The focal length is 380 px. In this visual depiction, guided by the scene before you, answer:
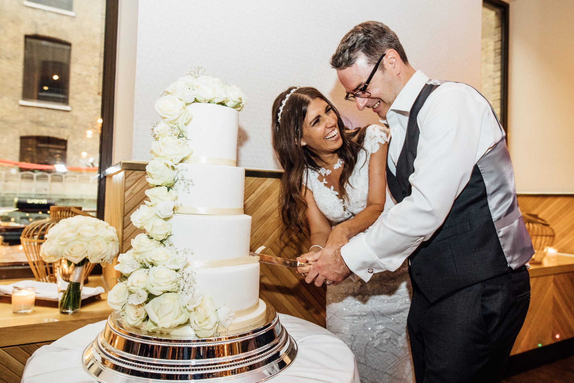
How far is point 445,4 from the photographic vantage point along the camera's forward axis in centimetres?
374

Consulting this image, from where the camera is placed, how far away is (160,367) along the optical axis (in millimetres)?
1183

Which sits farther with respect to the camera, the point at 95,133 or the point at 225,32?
the point at 95,133

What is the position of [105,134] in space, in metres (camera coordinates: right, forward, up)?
(-1.46, 3.07, 0.46)

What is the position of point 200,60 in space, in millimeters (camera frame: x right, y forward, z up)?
(-566, 2486, 852)

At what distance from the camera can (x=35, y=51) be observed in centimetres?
296

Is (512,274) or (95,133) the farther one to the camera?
(95,133)

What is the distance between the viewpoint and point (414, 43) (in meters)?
3.50

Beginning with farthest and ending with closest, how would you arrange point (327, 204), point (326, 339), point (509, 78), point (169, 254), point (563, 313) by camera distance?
1. point (509, 78)
2. point (563, 313)
3. point (327, 204)
4. point (326, 339)
5. point (169, 254)

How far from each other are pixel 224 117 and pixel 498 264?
3.81 ft

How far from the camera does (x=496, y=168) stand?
56.4 inches

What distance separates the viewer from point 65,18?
3037 mm

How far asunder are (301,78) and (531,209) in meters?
3.25

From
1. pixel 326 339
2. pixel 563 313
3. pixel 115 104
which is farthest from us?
pixel 563 313

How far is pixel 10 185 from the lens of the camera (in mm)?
2887

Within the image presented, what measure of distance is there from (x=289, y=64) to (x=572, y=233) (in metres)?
3.80

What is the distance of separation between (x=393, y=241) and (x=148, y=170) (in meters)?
0.96

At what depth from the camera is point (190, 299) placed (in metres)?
1.26

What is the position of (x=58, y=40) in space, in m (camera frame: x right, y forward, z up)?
(-1.81, 3.03, 1.20)

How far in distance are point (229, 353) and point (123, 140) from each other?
181cm

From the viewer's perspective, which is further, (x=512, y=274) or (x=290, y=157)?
(x=290, y=157)

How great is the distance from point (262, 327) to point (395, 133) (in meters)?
1.03

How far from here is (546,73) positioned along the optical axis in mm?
4488
